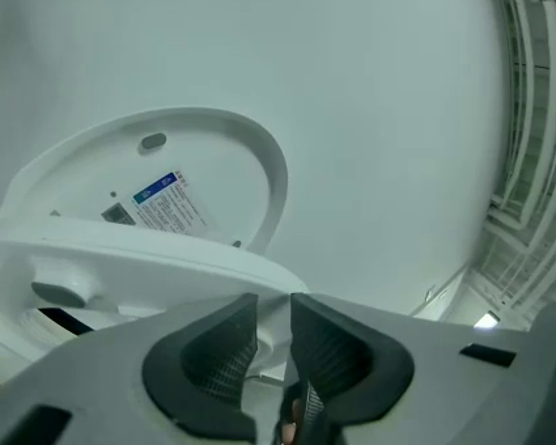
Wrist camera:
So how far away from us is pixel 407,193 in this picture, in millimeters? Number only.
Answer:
602
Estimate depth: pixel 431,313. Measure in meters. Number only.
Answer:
1.933
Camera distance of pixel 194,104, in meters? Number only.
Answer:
0.253
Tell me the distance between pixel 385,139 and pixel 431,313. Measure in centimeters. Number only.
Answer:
249.4
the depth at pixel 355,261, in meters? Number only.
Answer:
0.676
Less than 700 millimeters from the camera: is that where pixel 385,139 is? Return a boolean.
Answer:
true
